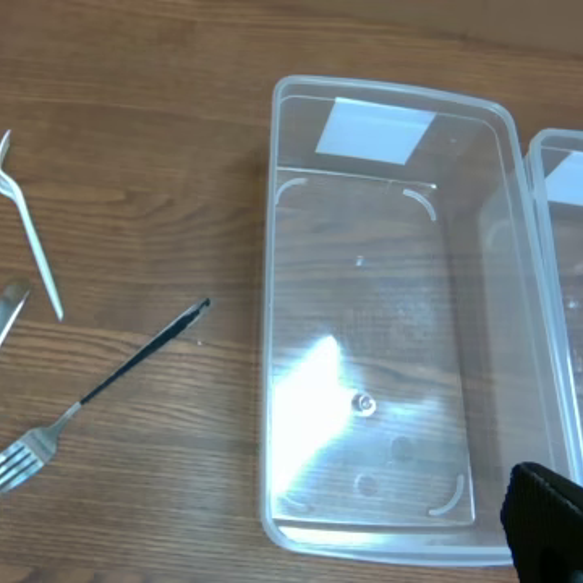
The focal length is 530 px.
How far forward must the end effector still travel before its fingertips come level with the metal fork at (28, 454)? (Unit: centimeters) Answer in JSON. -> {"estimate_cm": 19.6}
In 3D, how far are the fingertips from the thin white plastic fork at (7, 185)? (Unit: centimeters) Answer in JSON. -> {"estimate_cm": 40.2}
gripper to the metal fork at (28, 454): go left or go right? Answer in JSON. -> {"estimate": "left"}
